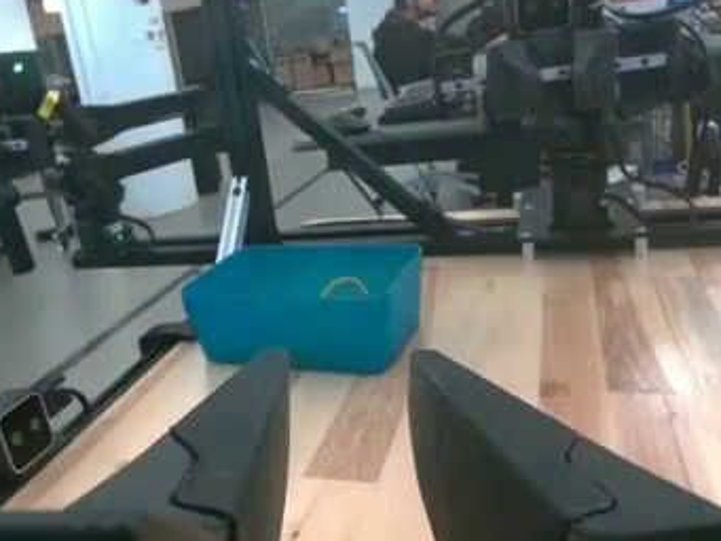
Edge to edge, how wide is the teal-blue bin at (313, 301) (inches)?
7.5 inches
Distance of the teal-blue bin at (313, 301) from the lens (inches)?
20.4 inches
